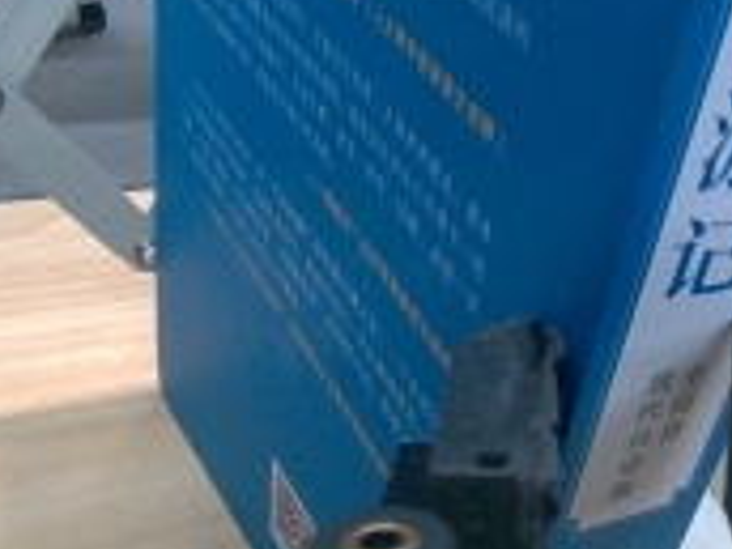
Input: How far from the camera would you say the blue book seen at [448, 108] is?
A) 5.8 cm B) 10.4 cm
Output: B
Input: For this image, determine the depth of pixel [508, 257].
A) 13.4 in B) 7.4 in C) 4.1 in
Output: C
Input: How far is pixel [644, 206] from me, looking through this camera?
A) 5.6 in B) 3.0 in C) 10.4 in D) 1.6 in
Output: B
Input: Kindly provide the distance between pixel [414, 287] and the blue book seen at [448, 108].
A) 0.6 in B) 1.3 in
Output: B
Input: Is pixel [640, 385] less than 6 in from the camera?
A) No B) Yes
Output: B
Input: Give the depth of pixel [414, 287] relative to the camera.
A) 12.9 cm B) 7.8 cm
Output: A
